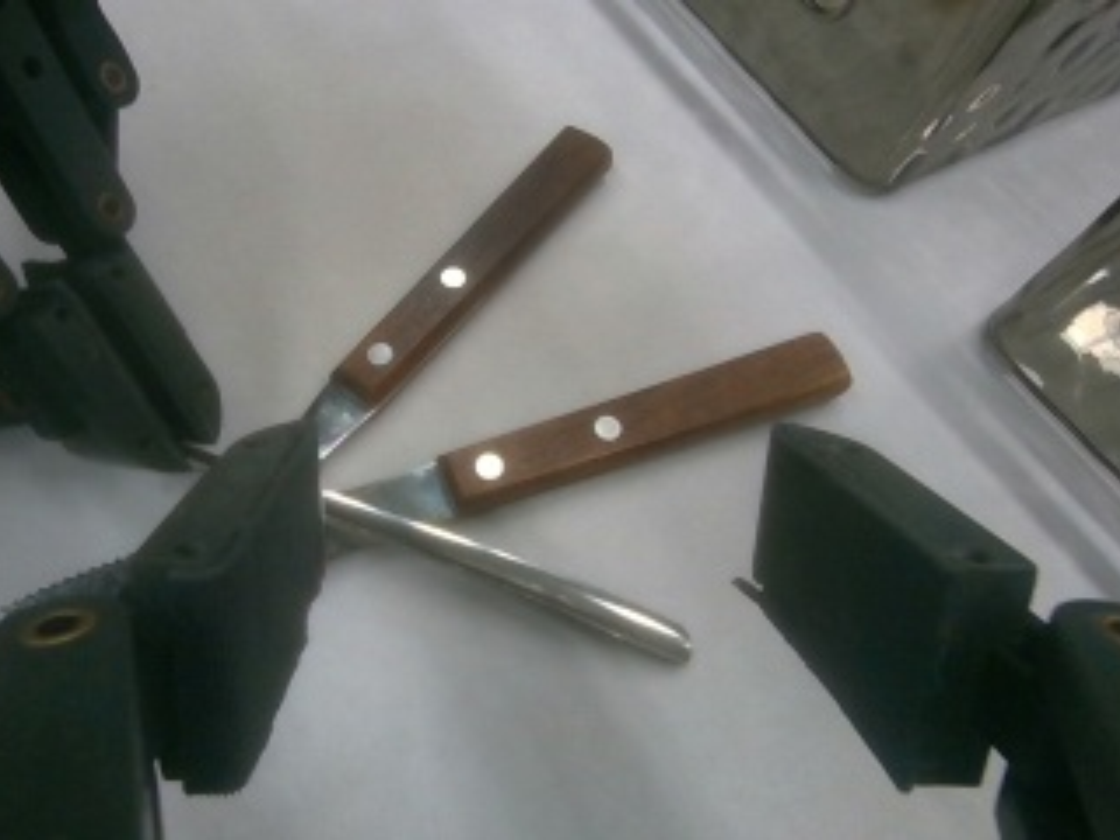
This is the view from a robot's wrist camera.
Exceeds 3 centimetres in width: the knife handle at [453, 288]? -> No.
